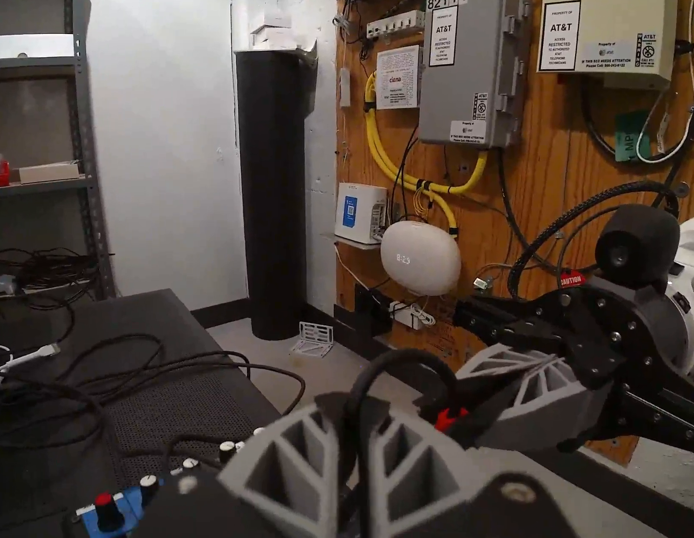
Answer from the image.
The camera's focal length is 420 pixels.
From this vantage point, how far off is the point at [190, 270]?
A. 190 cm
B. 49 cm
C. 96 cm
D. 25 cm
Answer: A. 190 cm
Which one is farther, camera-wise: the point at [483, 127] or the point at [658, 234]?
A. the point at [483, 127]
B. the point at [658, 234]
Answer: A. the point at [483, 127]
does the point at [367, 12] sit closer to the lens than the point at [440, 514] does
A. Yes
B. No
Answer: B. No
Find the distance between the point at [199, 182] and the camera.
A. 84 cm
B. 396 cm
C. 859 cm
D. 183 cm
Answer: D. 183 cm
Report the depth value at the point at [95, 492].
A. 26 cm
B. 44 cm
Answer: A. 26 cm
